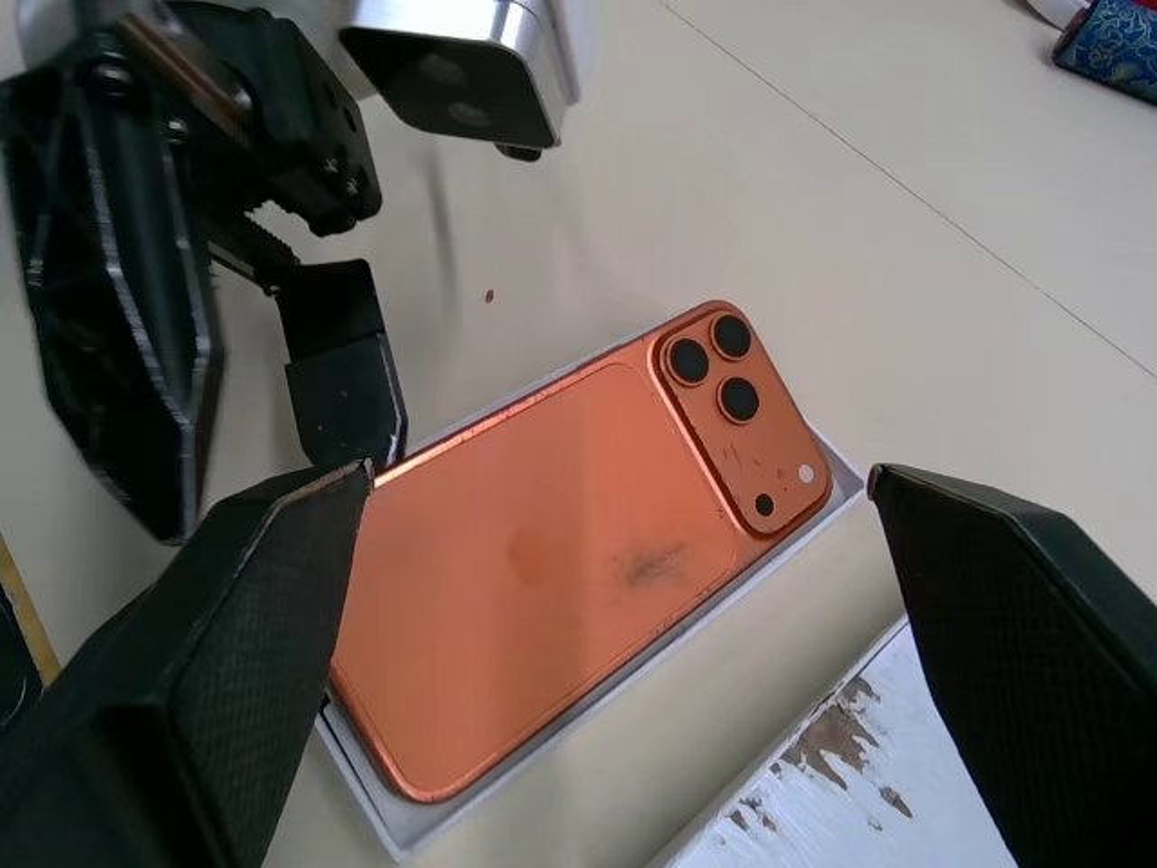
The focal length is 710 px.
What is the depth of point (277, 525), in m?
0.072
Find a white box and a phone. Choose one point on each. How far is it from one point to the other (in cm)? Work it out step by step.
White box: at (407, 823), depth ≈ 17.6 cm
Phone: at (536, 547), depth ≈ 20.3 cm
Offset in the image plane ≈ 7.2 cm
Depth offset = 20.3 - 17.6 = 2.7 cm
Straight-line distance = √(offset in the image plane² + depth offset²) = √(7.2² + 2.7²) = 7.7 cm
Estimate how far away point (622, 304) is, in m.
0.287
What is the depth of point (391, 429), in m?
0.179
